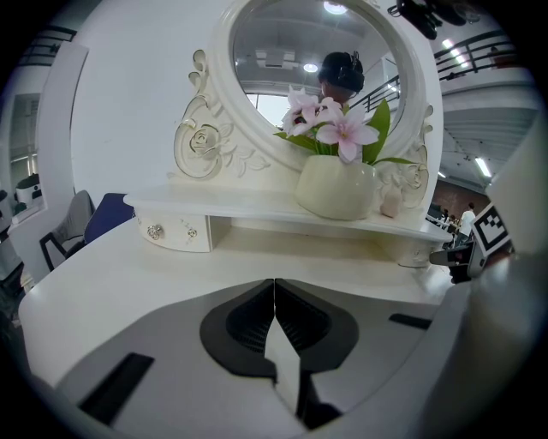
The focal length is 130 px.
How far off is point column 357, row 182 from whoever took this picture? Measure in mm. Around 142 mm.
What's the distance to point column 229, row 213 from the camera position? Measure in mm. About 157 mm from the camera.
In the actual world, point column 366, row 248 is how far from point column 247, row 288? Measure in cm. Around 29 cm, point to point.
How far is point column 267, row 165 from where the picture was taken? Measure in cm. Around 25 cm.
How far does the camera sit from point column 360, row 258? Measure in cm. Roughly 23 cm from the viewpoint.
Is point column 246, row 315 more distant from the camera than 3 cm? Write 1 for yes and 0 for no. 1
